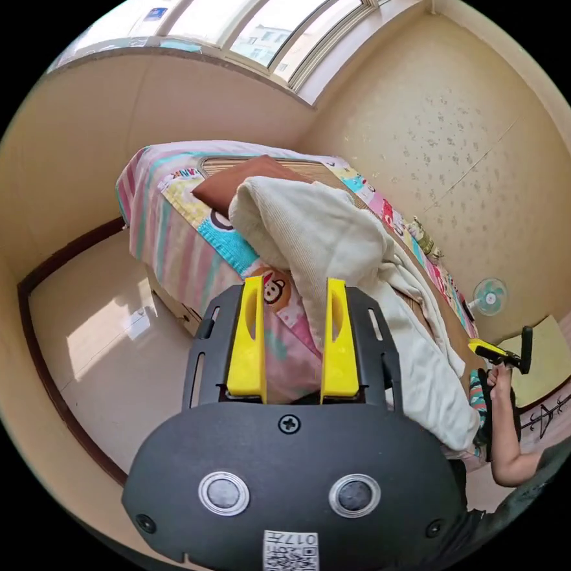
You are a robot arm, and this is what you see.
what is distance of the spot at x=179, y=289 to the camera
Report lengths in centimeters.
41.3 cm from the camera.

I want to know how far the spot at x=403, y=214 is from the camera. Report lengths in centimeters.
The camera is 135.7 cm from the spot at x=403, y=214.

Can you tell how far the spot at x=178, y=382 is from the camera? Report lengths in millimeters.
Looks like 637 mm.

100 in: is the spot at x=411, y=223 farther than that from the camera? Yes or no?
No.

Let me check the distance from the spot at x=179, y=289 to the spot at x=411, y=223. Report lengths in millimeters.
They're about 1650 mm apart.

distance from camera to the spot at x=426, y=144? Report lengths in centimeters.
Estimated at 92.4 cm.

